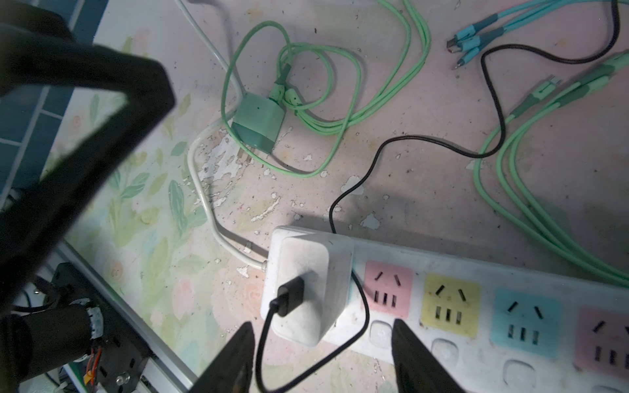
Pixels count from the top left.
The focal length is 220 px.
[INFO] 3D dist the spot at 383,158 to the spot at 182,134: 25 cm
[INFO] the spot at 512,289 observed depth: 14 cm
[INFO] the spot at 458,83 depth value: 19 cm
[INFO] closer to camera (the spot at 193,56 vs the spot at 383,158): The spot at 383,158
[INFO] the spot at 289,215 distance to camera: 23 cm
